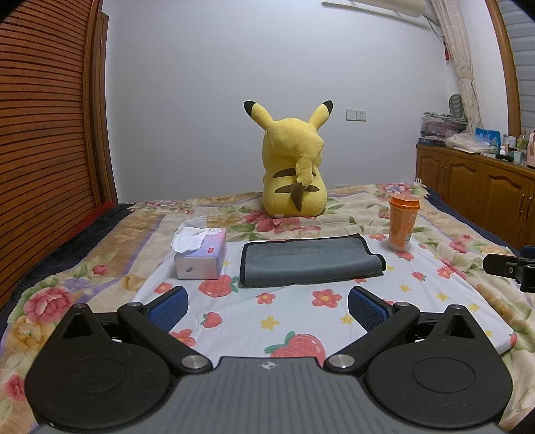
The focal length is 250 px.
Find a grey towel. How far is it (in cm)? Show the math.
Pixel: (340, 258)
Opposite edges: (240, 266), (381, 255)
Span in the image = sqrt((381 - 240)^2 + (266 - 255)^2) = 141 px
Real span: about 30.4 cm
Depth = focal length * real span / span in the image = 250 * 30.4 / 141 = 53.9 cm
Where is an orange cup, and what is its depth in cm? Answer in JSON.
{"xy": [404, 207], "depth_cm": 53.0}
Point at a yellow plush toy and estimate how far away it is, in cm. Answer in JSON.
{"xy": [294, 187], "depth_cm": 81.3}
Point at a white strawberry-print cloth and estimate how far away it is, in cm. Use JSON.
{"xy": [227, 320], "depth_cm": 38.3}
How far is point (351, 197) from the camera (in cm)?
106.3
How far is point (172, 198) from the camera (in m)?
1.861
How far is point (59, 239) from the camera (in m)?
0.580
